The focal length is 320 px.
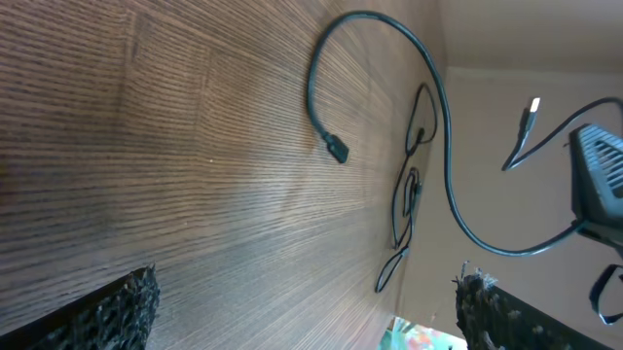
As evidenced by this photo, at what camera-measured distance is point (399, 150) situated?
54.4 cm

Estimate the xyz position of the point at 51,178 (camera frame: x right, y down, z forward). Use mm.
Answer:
(-82, 1, 98)

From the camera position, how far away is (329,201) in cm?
30.7

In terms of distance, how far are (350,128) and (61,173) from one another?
10.04 inches

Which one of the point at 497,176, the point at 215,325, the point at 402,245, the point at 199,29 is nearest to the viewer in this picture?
the point at 199,29

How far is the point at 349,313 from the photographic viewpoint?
0.465 meters

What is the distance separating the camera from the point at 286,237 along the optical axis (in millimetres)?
244

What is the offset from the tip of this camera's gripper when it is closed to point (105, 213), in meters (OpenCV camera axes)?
(-0.075, -0.020, 0.021)

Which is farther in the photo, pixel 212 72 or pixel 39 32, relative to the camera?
pixel 212 72

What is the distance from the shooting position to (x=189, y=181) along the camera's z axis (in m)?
0.148

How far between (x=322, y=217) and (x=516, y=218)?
74.2 cm

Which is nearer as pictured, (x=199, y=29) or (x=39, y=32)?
(x=39, y=32)

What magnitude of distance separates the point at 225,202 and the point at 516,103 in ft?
3.058

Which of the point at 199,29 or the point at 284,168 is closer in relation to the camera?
the point at 199,29

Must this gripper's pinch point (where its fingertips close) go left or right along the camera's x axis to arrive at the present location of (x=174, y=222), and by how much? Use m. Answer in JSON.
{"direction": "left", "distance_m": 0.062}

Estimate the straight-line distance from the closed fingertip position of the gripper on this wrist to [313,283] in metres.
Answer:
0.230

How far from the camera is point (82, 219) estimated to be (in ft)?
0.357

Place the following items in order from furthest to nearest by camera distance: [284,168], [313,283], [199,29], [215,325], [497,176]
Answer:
1. [497,176]
2. [313,283]
3. [284,168]
4. [215,325]
5. [199,29]

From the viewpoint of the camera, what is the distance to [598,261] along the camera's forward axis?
73.1 centimetres

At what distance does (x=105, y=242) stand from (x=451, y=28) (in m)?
0.793

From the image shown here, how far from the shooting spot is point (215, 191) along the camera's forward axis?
0.165 m

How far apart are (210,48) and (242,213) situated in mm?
93

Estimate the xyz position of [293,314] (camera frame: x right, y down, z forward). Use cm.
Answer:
(-1.7, 12.5, 28.5)

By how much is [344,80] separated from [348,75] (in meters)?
0.011

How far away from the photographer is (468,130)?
893 mm

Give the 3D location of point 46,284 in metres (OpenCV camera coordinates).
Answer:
(-0.087, 0.036, 0.103)

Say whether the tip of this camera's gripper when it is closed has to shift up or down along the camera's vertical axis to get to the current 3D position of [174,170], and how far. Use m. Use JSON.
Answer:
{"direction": "up", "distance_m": 0.036}
